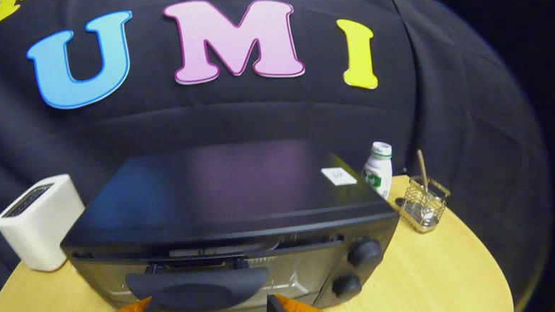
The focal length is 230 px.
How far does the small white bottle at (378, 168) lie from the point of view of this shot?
0.428m
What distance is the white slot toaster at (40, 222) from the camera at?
0.252m
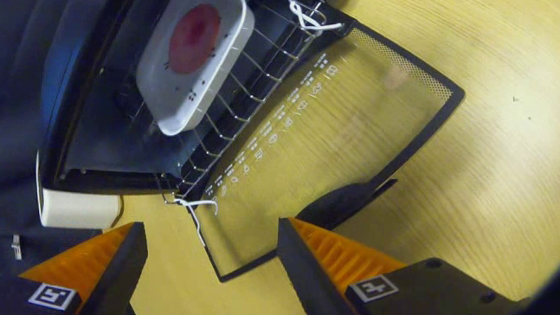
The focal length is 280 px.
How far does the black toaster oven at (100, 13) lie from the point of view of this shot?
0.109m
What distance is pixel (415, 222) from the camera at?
0.206m
